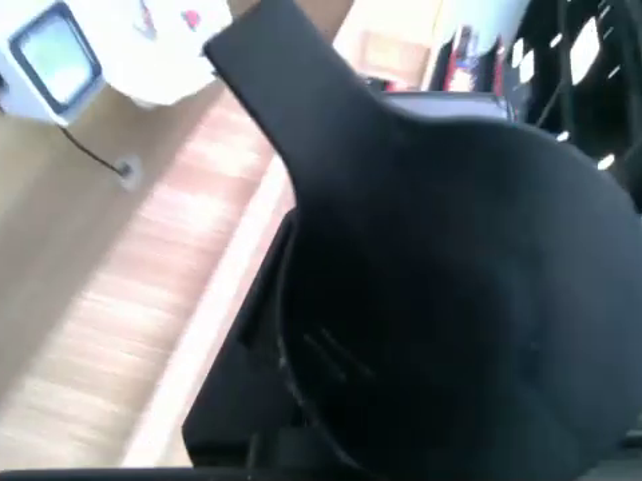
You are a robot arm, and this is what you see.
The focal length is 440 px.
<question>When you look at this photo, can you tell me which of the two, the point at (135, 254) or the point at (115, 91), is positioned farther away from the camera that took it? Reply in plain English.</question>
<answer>Farther: the point at (135, 254)</answer>
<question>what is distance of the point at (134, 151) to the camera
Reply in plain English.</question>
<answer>Close to 715 mm.</answer>
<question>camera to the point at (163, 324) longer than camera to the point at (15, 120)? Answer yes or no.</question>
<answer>Yes</answer>
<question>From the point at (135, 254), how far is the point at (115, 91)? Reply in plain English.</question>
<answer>Just about 255 mm.</answer>
